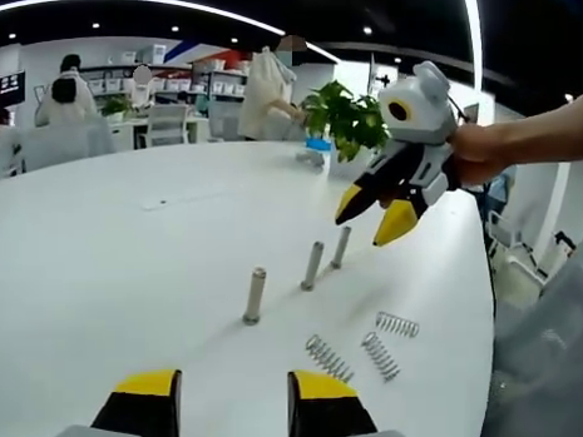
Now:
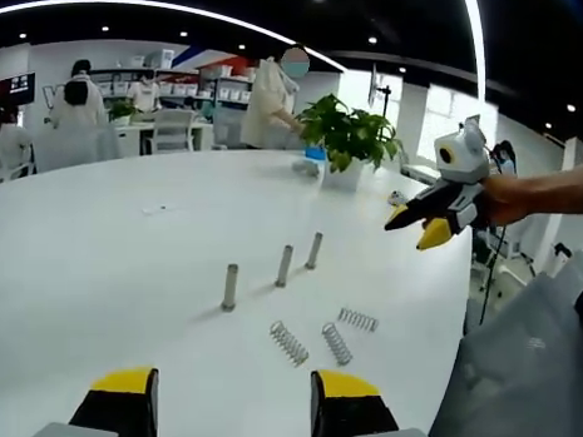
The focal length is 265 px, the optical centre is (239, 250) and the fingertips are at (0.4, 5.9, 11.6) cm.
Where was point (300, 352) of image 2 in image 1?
[342, 370]
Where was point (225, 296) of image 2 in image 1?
[248, 306]
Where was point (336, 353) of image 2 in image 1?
[381, 367]
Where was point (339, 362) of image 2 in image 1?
[385, 377]
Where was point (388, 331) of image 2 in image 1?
[427, 334]
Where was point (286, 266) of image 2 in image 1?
[315, 266]
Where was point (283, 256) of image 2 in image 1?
[312, 254]
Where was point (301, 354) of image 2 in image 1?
[344, 372]
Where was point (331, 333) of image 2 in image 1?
[372, 343]
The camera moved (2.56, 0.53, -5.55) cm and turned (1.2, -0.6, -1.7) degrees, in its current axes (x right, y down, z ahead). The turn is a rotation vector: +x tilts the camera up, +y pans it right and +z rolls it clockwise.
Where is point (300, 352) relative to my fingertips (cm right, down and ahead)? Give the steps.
In image 1: (342, 370)
Lens distortion: too large to triangulate
Depth ≈ 25.6 cm
Right of the camera ≈ 6.4 cm
Down from the camera ≈ 10.7 cm
From the fingertips = (right, down, depth) - fingertips = (6.4, 10.7, 25.6) - (0.4, 5.9, 11.6) = (6.0, 4.8, 14.0) cm
Would closing now pinch that exact spot? no
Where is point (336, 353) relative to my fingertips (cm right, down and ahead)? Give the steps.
In image 1: (381, 367)
Lens distortion: too large to triangulate
Depth ≈ 25.6 cm
Right of the camera ≈ 10.5 cm
Down from the camera ≈ 11.1 cm
From the fingertips = (right, down, depth) - fingertips = (10.5, 11.1, 25.6) - (0.4, 5.9, 11.6) = (10.1, 5.2, 14.0) cm
Would closing now pinch that exact spot? no
